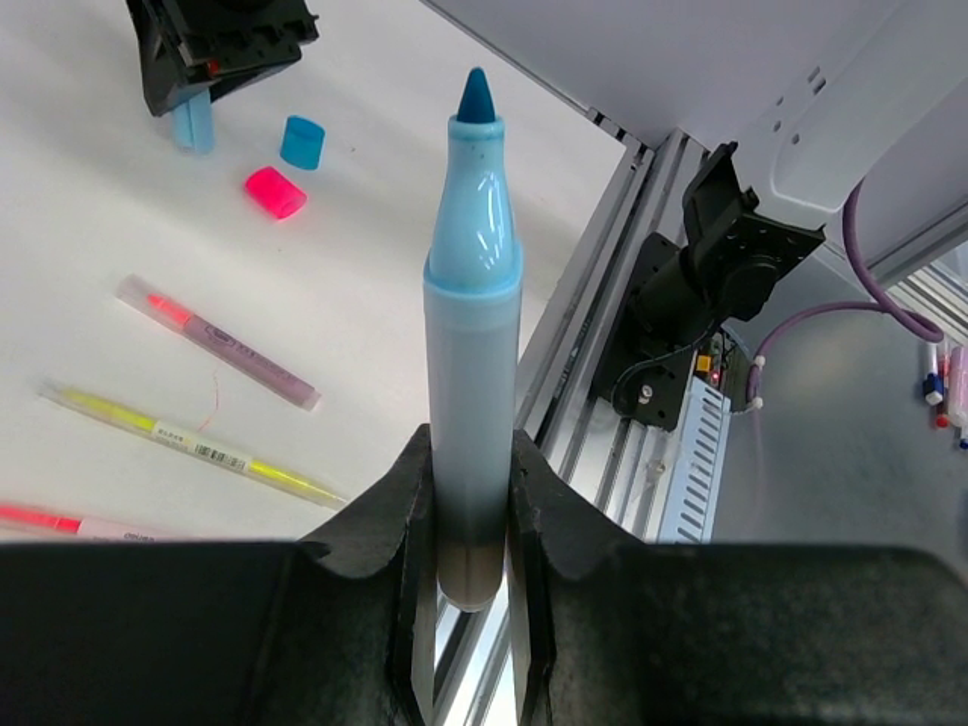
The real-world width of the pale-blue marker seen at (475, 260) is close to 0.013 metres.
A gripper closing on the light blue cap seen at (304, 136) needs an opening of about 0.026 metres.
